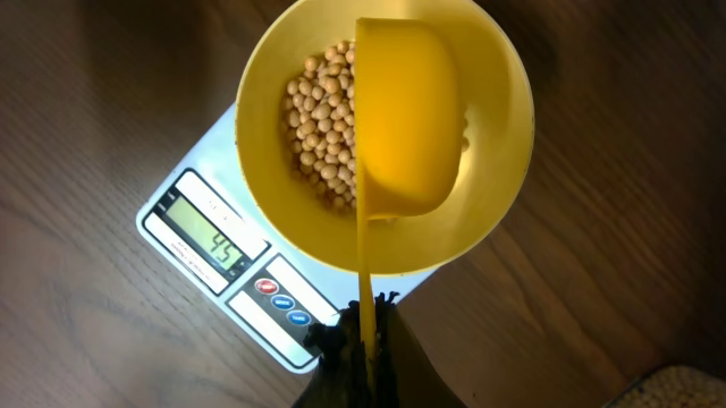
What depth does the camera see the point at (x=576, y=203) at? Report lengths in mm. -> Approximately 232 millimetres
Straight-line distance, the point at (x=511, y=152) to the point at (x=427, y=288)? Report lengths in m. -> Approximately 0.124 metres
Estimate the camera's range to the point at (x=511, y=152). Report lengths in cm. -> Approximately 15.2 centimetres
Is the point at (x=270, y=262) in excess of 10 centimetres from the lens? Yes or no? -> Yes
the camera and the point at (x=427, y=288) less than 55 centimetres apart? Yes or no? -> Yes
